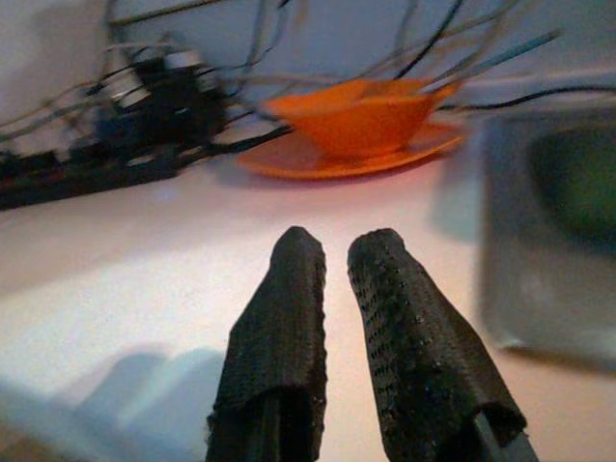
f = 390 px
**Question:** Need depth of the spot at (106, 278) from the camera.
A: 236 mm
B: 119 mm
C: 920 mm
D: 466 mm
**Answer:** A

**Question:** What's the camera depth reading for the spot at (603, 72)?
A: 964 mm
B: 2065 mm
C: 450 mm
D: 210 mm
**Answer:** C

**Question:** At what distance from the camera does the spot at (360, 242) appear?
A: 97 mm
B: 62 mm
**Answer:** A

